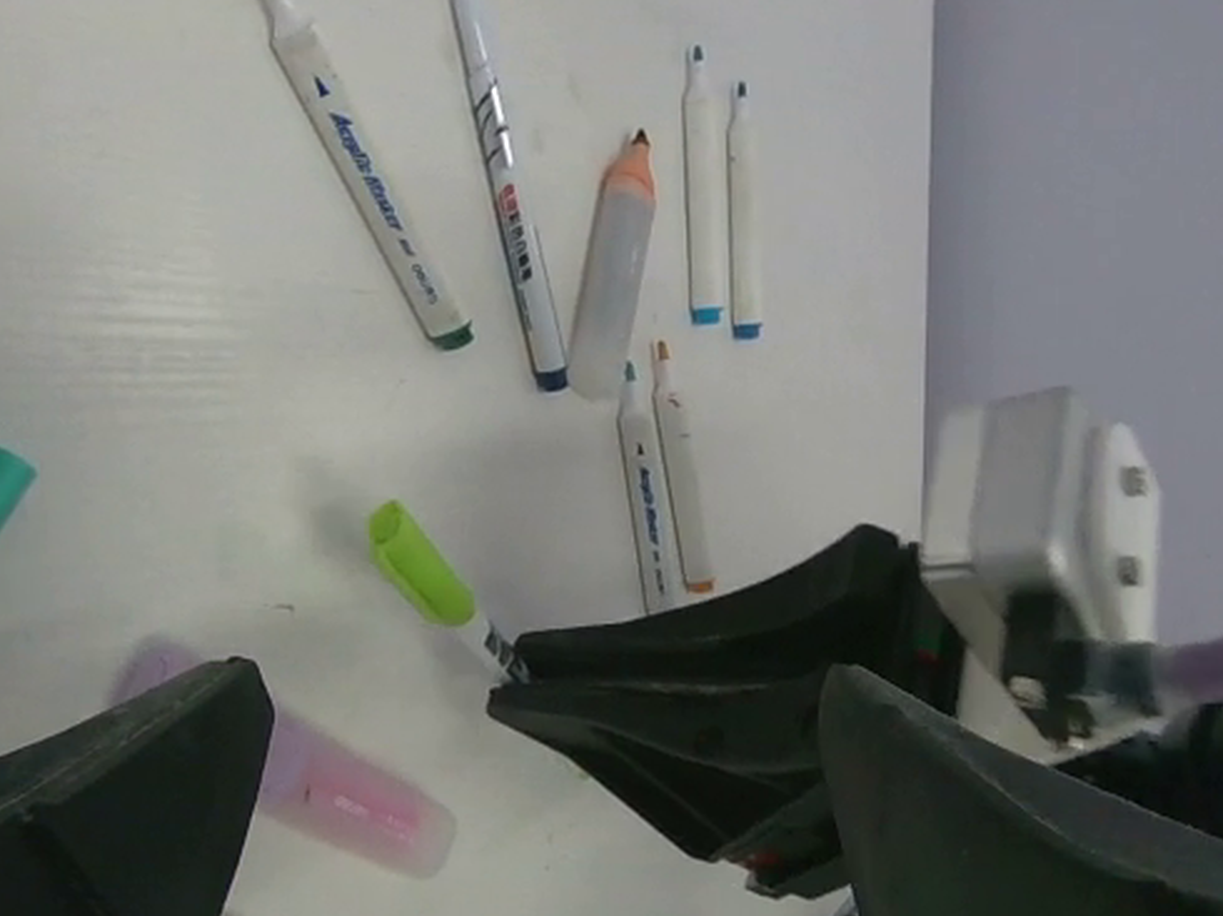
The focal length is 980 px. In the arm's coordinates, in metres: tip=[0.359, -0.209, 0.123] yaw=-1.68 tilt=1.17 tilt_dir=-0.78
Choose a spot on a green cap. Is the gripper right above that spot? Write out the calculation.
Green cap: pixel (413, 562)
Going straight down, the gripper lands at: (120, 617)
Error right in the picture ≈ 0.056 m
Error up in the picture ≈ 0.011 m
Picture right, in the arm's axes = (cos(yaw), sin(yaw)) = (cos(-1.68), sin(-1.68)) = (-0.109, -0.994)
Picture up, in the arm's axes = (-sin(yaw), cos(yaw)) = (0.994, -0.109)
Move = error right × picture right + error up × picture up = 0.056 × (-0.109, -0.994) + 0.011 × (0.994, -0.109) = (0.005, -0.057) m
Goal = tip + move = (0.359, -0.209) + (0.005, -0.057) = (0.364, -0.266) m
Length of the move = √(0.005² + (-0.057)²) = 0.057 m
Lined up (within 0.02 m)? 0.057 ≥ 0.02, so no
